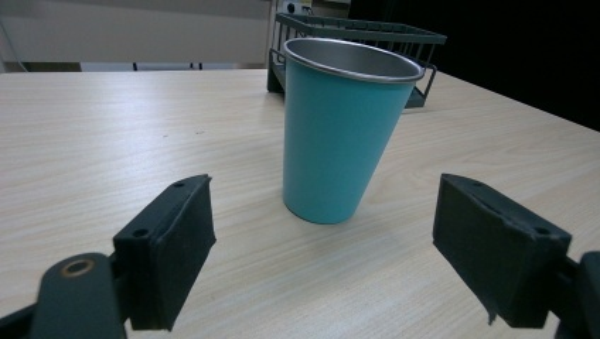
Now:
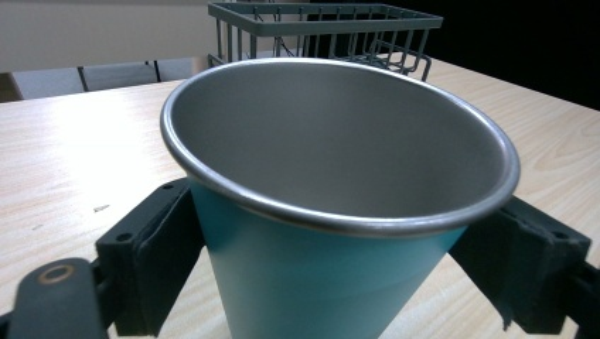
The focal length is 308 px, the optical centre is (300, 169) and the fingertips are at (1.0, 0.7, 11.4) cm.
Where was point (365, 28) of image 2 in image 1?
[387, 38]
